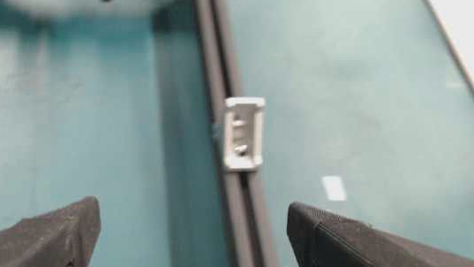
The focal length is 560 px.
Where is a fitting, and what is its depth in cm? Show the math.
Location: (244, 133)
Edges: (241, 171), (245, 97)
Apparent size = √((245 − 241)² + (171 − 97)²) = 74 px
Actual size ≈ 3.8 cm
Distance from the camera = focal length × actual size ÷ apparent size = 560 × 3.8 ÷ 74 = 28.8 cm
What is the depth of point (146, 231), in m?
0.311
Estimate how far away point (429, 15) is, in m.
0.470
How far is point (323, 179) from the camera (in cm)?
35.0
